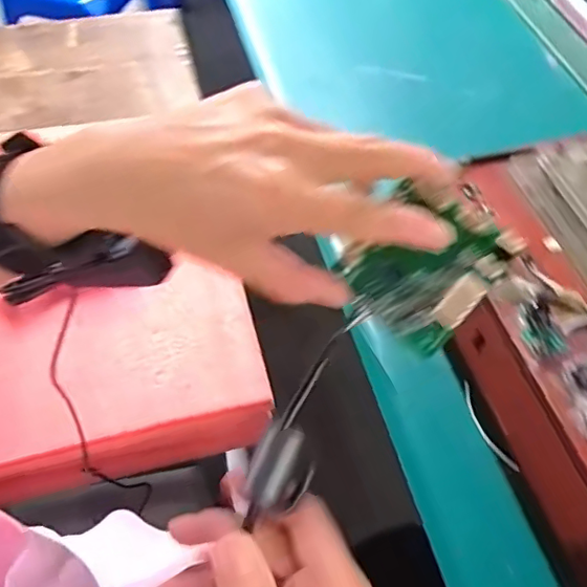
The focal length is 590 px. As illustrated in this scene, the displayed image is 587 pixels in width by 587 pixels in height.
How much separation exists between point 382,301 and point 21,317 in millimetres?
485

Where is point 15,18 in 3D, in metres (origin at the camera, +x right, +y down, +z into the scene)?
(-0.599, -0.593, 1.270)

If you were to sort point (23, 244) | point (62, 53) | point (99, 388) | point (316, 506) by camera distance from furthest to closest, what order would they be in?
point (62, 53) → point (99, 388) → point (23, 244) → point (316, 506)

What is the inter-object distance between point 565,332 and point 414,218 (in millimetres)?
161

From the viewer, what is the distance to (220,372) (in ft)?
1.949

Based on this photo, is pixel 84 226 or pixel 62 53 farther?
pixel 62 53

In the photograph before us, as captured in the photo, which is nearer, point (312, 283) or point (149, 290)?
point (312, 283)

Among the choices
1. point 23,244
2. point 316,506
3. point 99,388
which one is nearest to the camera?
point 316,506

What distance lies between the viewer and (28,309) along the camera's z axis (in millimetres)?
615

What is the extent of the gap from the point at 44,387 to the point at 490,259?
0.487m

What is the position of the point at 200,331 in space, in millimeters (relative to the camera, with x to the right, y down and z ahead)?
(-98, 40, 621)

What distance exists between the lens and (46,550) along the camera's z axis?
0.299 meters

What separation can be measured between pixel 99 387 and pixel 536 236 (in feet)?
1.359

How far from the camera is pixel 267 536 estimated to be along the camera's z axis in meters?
0.238

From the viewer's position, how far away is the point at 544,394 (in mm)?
318

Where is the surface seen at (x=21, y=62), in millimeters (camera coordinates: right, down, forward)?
(-509, -433, 1104)

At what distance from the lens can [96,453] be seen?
0.556m

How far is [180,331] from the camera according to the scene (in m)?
0.618

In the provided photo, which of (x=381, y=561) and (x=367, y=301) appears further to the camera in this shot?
(x=381, y=561)

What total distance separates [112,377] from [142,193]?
391mm

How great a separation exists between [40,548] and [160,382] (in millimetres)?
291

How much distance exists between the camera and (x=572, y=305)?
13.54 inches

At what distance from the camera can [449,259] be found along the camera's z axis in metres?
0.239
